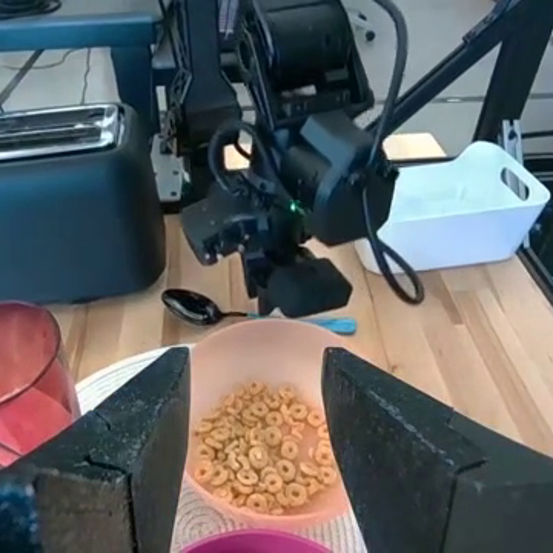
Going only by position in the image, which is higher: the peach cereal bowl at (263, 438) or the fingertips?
the fingertips
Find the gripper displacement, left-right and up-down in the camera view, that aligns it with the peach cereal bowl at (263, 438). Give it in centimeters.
right: 3.2, down: 21.3
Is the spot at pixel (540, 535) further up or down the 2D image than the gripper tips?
down
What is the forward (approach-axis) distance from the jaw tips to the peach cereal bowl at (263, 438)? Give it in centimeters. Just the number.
25.3
